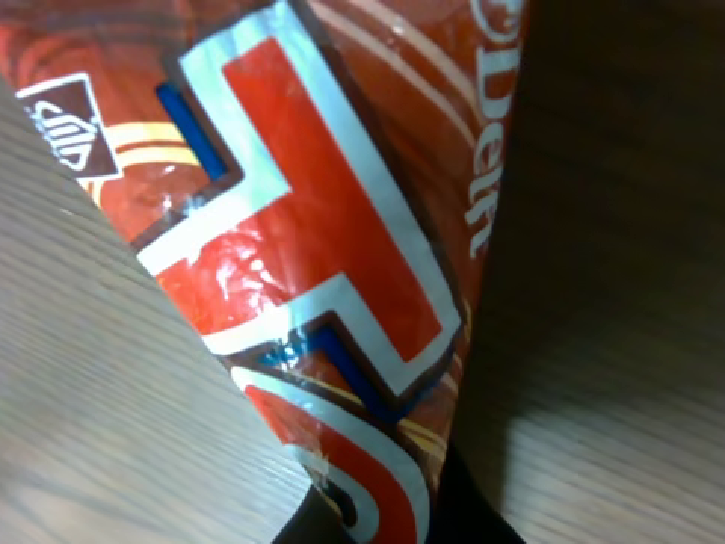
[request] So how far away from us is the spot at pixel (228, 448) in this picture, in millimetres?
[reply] 128mm.
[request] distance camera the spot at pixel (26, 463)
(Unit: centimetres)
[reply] Around 18.2cm.
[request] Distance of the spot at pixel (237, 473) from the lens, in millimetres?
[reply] Maybe 133mm.
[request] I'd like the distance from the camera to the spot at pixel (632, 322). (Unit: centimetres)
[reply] Estimated at 7.2cm.
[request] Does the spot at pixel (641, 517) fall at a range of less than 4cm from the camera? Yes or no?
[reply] No
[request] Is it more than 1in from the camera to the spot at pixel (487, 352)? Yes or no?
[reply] Yes
